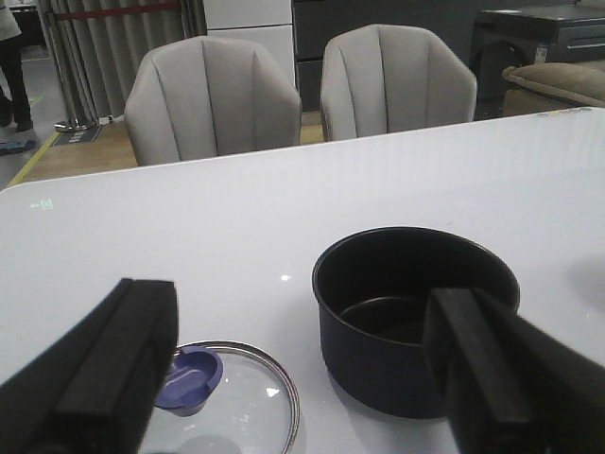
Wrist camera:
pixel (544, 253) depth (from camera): 0.569 meters
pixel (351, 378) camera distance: 0.381 meters
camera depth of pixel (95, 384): 0.074 meters
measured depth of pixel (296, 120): 1.321 meters
